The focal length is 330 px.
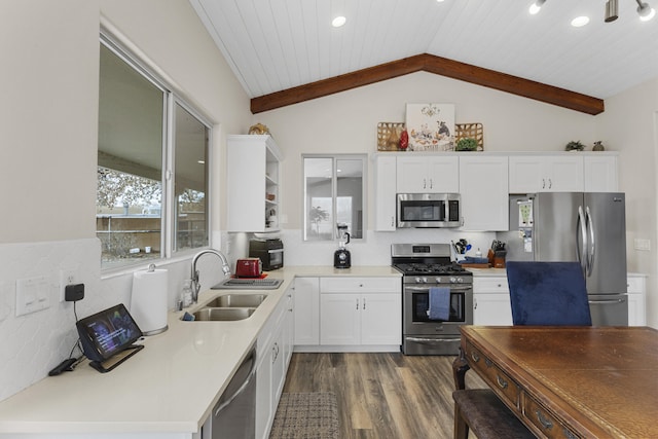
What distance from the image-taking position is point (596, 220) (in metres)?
3.32

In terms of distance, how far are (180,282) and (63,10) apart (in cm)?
152

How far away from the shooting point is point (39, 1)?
3.50 feet

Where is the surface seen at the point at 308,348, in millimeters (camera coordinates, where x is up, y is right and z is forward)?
(-1392, -217, 3564)

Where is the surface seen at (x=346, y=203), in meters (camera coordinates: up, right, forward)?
(0.21, 0.23, 4.26)

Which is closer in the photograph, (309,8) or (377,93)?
(309,8)

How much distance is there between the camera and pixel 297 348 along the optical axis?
3582 millimetres

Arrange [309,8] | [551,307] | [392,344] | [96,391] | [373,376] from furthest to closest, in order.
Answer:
1. [392,344]
2. [373,376]
3. [309,8]
4. [551,307]
5. [96,391]

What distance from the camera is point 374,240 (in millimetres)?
4145

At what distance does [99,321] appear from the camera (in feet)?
4.10

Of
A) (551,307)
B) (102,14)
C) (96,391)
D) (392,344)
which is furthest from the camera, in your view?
(392,344)

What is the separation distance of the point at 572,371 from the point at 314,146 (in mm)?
3430

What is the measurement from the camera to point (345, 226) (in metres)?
4.23

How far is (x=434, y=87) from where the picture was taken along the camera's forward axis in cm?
418

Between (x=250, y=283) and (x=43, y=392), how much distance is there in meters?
1.78

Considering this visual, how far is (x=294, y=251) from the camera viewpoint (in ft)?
13.6

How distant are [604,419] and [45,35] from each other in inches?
83.5

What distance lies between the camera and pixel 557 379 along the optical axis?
1211 mm

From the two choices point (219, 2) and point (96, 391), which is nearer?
point (96, 391)

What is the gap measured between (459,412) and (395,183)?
8.36ft

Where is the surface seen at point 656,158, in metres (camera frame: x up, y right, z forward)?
(0.62, 3.36, 3.38)

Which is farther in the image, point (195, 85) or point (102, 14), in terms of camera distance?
point (195, 85)

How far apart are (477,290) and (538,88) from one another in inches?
101
